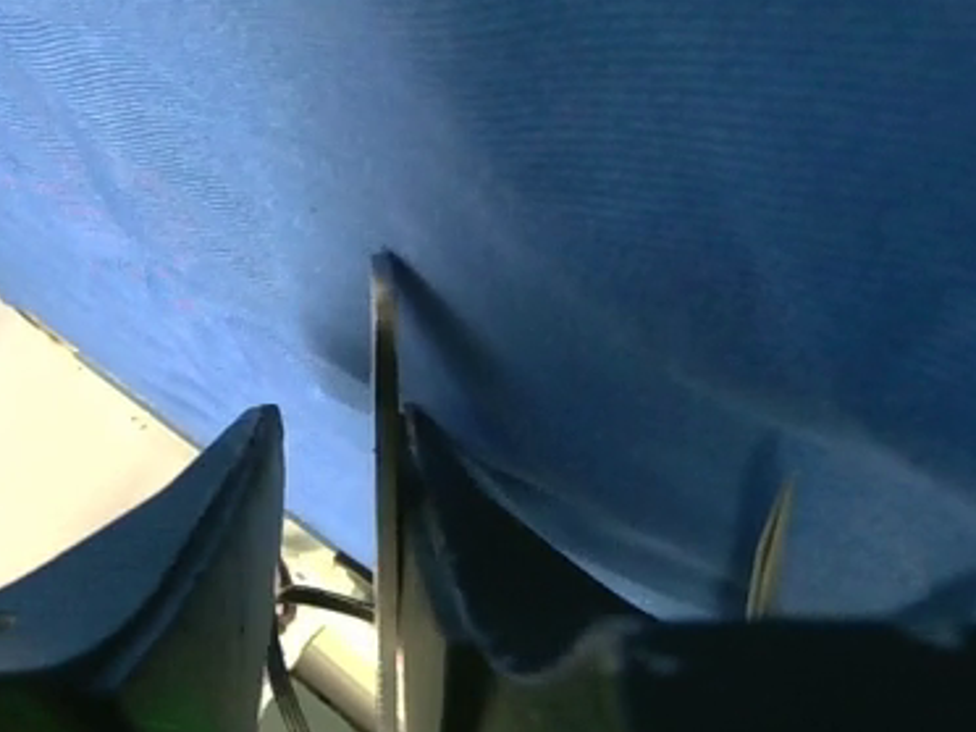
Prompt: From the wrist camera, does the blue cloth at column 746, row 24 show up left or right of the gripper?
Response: Right

